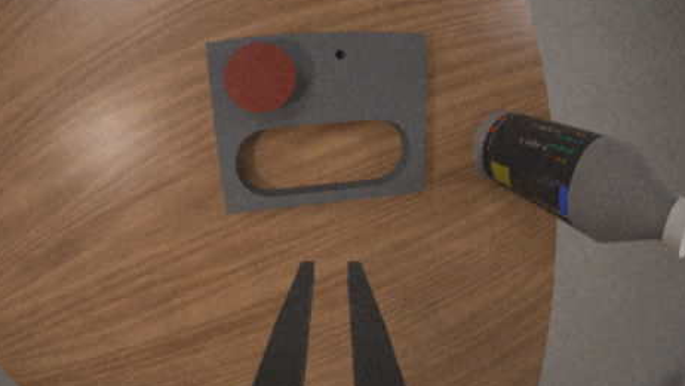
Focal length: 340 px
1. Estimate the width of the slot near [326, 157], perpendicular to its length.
5.0 centimetres.
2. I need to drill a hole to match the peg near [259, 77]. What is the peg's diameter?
4.4 centimetres.
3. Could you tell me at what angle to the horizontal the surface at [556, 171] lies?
90 deg.
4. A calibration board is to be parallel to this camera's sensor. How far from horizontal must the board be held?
23 deg.
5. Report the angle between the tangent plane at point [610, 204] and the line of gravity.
28 deg.
